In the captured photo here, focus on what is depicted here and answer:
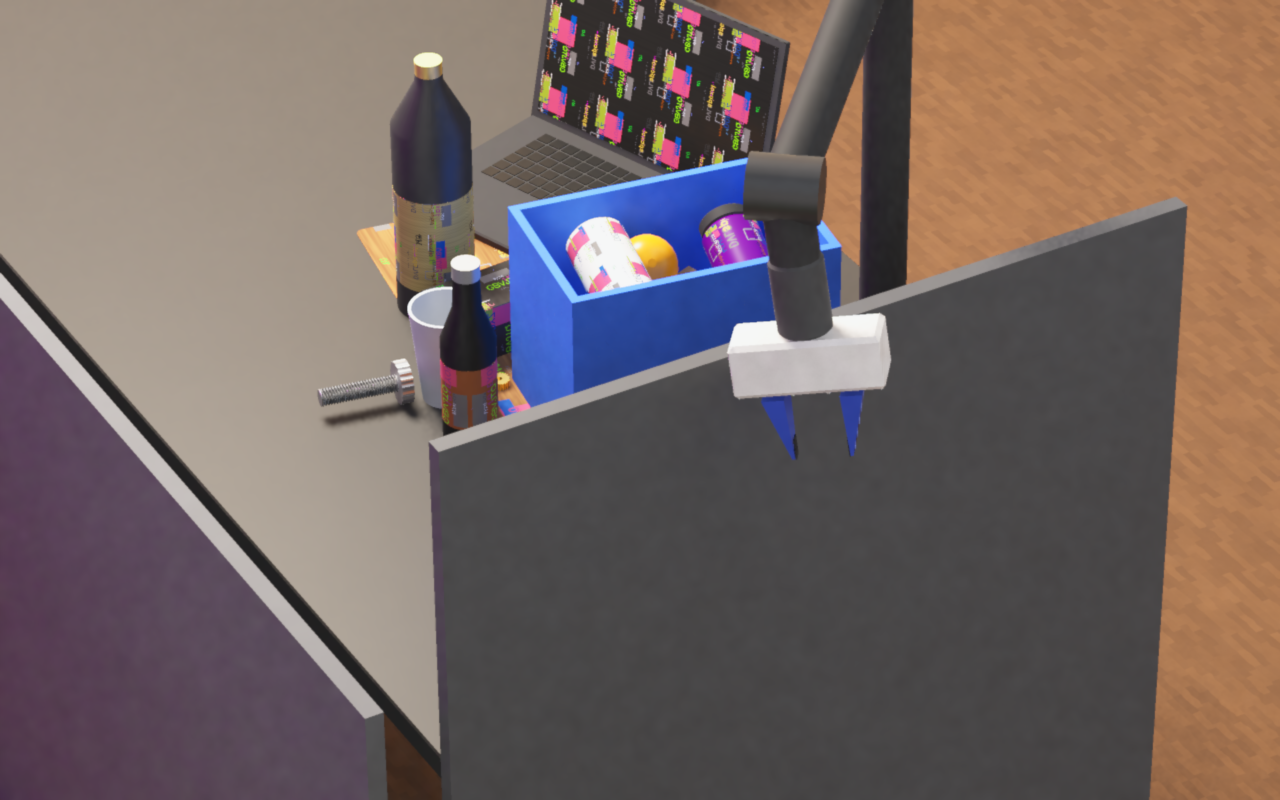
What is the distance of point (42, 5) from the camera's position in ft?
20.038

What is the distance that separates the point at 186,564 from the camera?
5074 millimetres

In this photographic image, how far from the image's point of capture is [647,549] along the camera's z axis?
4.827 m

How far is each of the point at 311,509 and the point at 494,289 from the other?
1.223ft

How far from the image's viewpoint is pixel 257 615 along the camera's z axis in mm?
4930

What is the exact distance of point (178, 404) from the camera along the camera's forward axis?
538.9 centimetres

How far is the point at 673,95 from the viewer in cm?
570.8

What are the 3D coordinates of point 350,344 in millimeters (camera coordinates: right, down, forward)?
(-318, -61, 5483)

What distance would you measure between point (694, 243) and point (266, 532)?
1.905 feet

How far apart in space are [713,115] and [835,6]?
91.1cm

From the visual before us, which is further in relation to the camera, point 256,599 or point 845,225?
point 845,225

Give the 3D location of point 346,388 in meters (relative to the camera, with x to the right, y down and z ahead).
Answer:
(-0.315, -0.012, 5.357)

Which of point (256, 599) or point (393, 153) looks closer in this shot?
point (256, 599)

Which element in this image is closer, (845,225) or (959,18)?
(845,225)

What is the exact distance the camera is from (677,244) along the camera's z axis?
5.394m

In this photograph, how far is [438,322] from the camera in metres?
5.384

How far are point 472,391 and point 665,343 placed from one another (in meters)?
0.210

